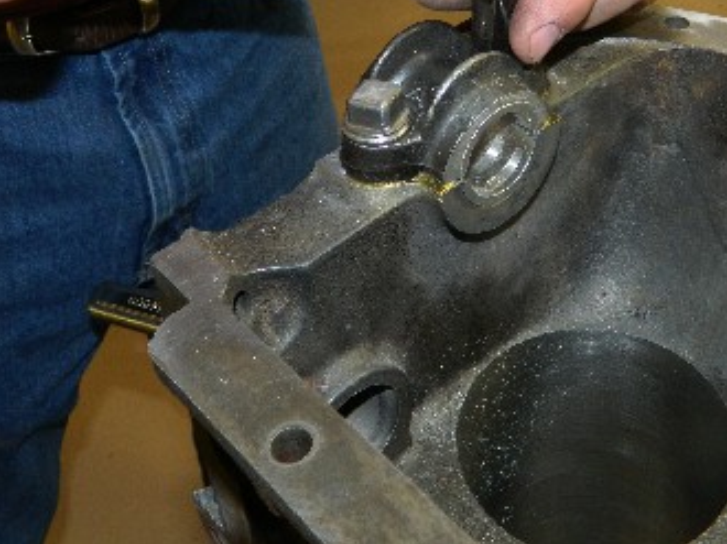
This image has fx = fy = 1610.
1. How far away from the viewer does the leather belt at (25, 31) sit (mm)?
Looks like 699 mm.
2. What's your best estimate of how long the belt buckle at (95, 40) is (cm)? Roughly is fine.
Probably 7 cm.
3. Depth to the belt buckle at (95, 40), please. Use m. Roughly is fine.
I'd say 0.73 m.
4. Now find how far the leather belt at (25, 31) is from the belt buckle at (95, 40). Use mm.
Around 38 mm, point to point.
